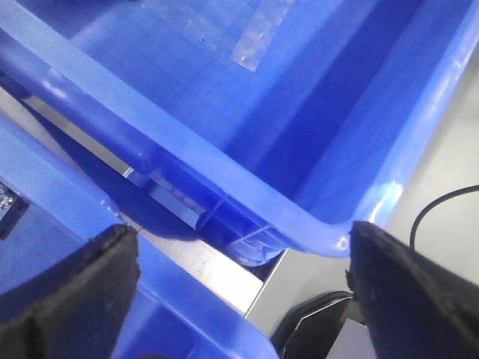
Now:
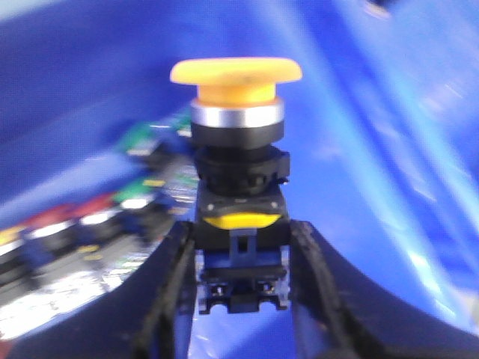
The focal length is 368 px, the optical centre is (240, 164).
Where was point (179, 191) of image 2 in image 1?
out of view
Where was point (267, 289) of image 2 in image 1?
moved
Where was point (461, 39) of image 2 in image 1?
out of view
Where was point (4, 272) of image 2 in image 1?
out of view
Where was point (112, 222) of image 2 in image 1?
out of view
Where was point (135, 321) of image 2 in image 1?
on the gripper
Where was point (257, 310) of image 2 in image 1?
moved
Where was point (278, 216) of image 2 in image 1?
moved
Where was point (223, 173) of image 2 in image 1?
out of view
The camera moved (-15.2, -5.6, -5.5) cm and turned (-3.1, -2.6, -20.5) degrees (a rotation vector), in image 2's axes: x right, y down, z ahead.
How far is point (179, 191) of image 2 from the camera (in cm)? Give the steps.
In image 1: out of view, so can't triangulate
Estimated depth ≈ 29.1 cm
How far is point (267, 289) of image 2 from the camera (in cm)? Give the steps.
In image 1: it moved, so can't triangulate
Estimated depth ≈ 11.9 cm
